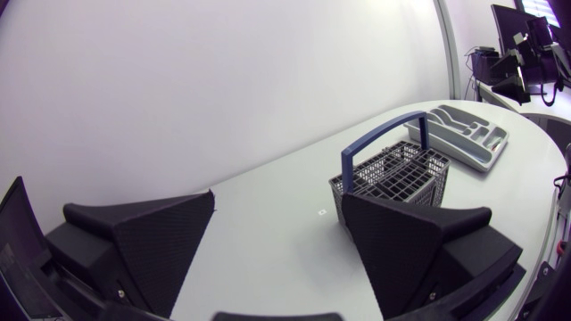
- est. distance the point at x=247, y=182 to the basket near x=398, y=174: 20.5 inches
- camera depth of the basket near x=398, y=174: 12.6 inches
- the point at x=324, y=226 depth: 16.8 inches
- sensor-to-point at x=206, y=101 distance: 26.9 inches
